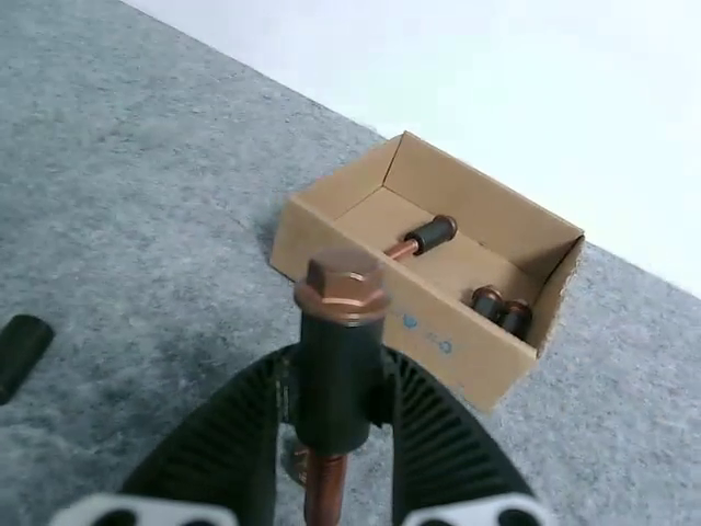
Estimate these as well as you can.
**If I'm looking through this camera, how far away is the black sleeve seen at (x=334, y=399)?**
roughly 10.5 centimetres

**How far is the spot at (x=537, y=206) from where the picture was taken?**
roughly 35.1 centimetres

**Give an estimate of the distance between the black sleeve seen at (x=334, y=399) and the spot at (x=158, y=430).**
roughly 13.3 centimetres

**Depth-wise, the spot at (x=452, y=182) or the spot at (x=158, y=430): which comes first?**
the spot at (x=158, y=430)

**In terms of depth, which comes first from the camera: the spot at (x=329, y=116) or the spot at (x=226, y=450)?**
the spot at (x=226, y=450)

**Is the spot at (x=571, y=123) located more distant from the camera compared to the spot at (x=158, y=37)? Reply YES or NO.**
NO

